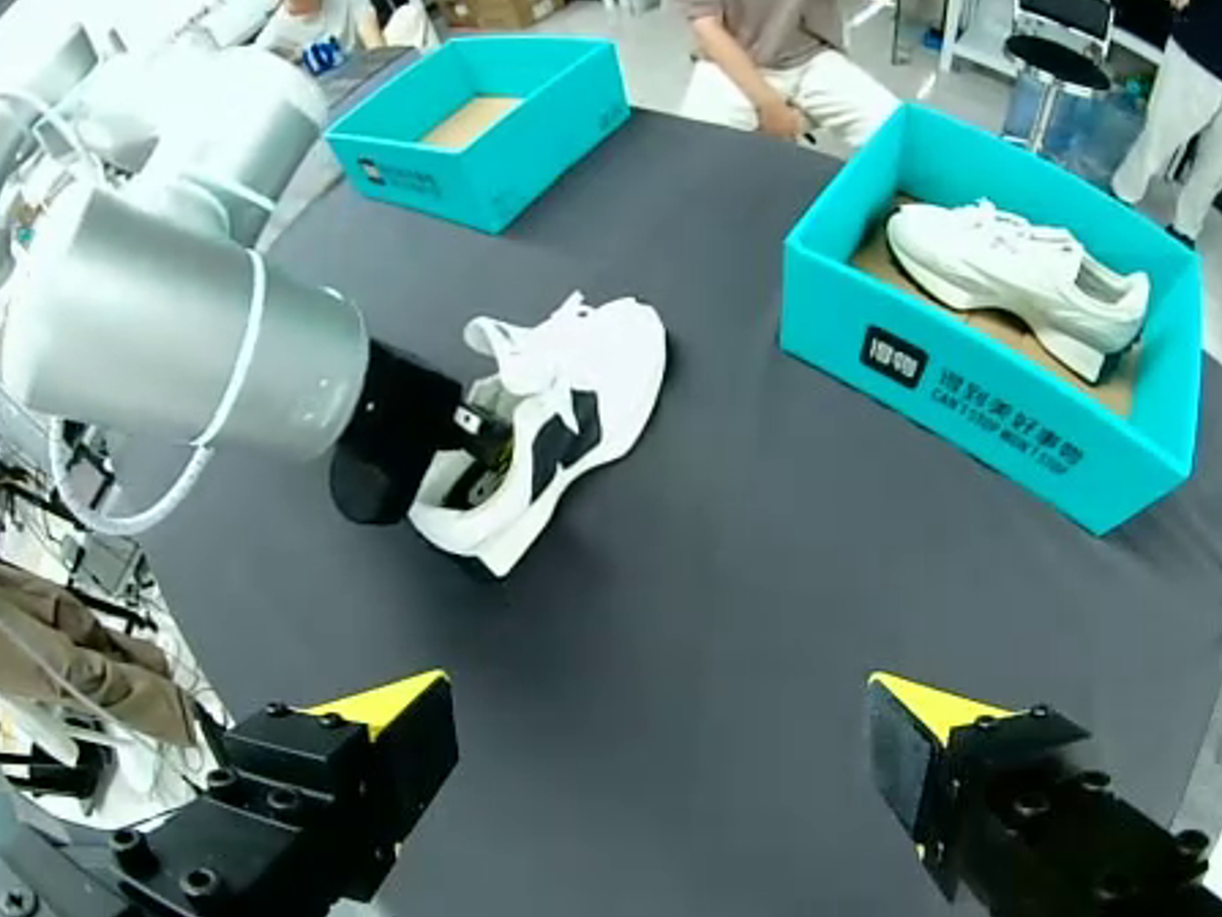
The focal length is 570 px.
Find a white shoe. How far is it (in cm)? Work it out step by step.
Pixel: (574, 388)
Edges: (497, 575), (582, 298)
Span in the image = sqrt((582 - 497)^2 + (575 - 298)^2) = 290 px
Actual span ≈ 25.7 cm
Depth = focal length * actual span / span in the image = 570 * 25.7 / 290 = 50.5 cm
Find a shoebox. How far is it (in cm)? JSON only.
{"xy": [1100, 451], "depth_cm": 34.9}
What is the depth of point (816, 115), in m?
1.195
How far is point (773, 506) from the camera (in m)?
0.478
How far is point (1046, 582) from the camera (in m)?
0.412
